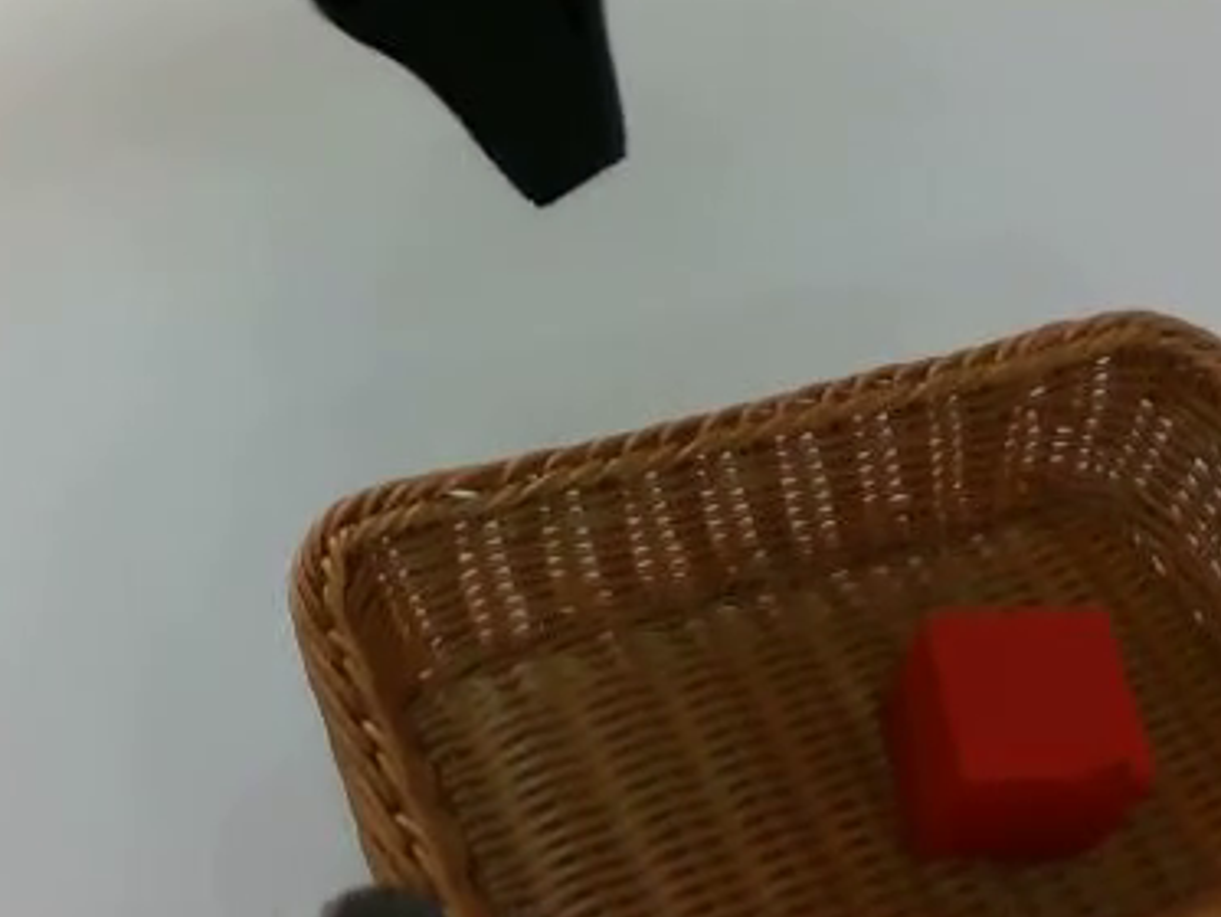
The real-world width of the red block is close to 6.6cm.
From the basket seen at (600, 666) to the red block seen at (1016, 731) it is 11.9cm.
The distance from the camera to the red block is 50.0cm.
